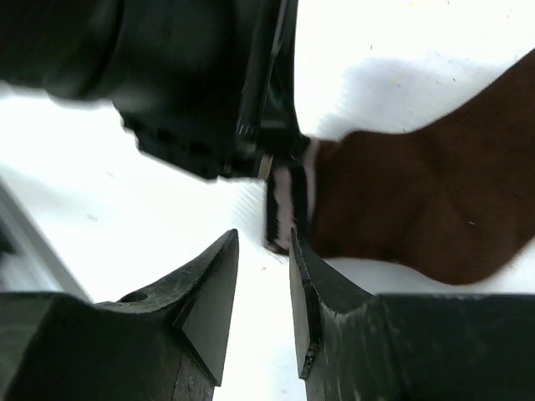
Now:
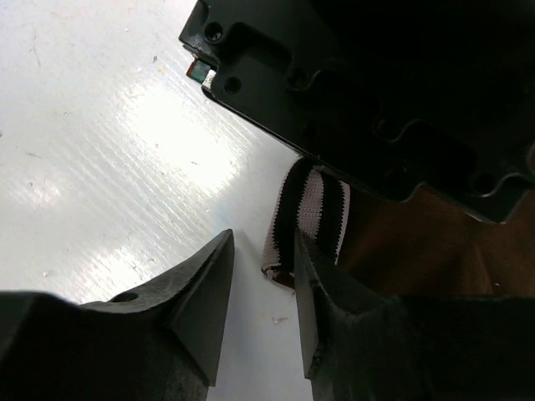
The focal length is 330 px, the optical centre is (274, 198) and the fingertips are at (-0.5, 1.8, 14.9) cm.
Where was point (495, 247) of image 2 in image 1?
[463, 190]
